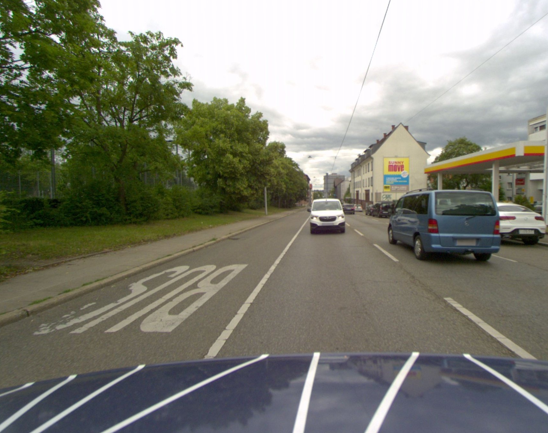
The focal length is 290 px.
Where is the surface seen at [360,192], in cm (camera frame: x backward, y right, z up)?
(-7479, 2330, 629)

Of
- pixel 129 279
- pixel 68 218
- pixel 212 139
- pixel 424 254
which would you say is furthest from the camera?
pixel 212 139

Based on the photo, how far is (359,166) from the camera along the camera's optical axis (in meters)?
72.6

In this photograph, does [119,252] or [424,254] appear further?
[119,252]

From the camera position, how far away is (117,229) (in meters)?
14.7

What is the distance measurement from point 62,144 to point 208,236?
6.50 meters

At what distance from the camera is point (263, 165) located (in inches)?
1085

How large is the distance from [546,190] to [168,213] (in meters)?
19.5

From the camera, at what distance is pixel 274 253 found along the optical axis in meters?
10.3

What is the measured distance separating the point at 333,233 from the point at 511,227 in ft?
36.9

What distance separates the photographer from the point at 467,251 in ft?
18.3

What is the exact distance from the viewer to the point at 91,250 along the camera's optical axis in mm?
10042

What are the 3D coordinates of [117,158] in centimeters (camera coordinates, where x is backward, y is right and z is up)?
(-1666, -795, 309)

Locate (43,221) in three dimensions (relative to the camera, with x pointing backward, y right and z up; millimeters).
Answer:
(-14305, -9692, -194)

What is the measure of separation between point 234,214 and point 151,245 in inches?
719

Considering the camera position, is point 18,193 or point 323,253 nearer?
point 323,253

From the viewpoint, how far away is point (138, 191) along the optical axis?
16.3 m

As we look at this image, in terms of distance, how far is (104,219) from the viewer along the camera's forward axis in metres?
14.9

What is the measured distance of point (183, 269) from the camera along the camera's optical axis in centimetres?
843

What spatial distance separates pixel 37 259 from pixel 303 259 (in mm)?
6972

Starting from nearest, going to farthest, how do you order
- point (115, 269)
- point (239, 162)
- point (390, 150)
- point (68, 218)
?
1. point (115, 269)
2. point (68, 218)
3. point (239, 162)
4. point (390, 150)

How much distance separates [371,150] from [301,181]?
16274 millimetres

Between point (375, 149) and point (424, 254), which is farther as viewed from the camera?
point (375, 149)
